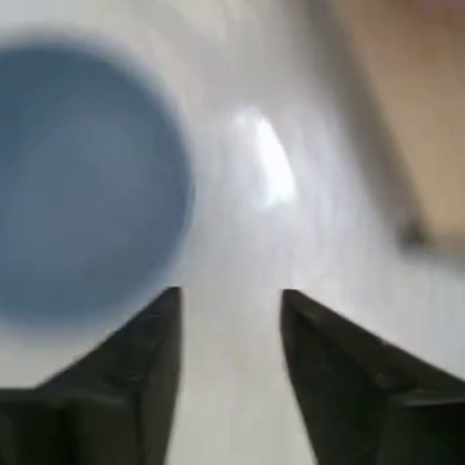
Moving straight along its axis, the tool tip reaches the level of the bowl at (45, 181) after 18 cm.
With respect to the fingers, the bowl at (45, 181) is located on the left.
